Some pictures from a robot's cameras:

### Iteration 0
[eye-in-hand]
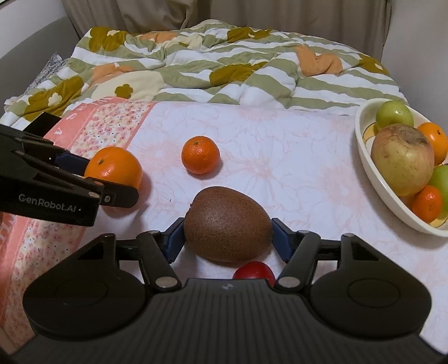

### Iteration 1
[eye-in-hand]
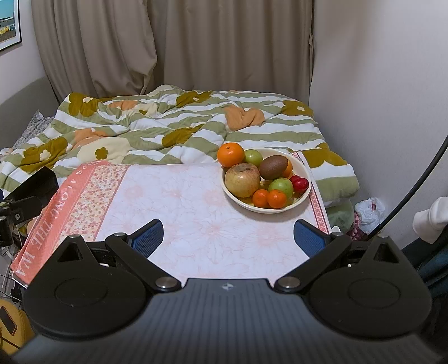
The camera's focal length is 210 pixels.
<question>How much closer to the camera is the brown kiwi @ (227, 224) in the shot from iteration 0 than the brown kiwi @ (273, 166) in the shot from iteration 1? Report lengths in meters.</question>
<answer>0.284</answer>
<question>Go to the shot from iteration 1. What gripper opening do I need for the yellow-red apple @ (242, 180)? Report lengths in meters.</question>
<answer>0.071</answer>
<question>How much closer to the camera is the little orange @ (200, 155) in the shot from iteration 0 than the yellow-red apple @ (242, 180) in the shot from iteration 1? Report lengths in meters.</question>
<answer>0.210</answer>
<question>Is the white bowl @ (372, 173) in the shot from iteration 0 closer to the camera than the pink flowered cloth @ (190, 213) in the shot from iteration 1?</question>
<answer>Yep</answer>
